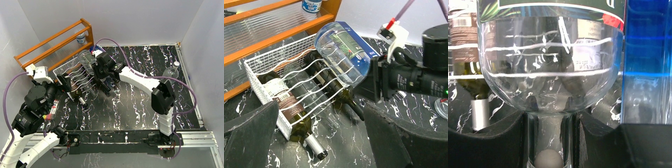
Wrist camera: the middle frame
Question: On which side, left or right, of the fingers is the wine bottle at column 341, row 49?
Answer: Right

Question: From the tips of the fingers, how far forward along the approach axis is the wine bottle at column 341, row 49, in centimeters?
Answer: 23.0 cm

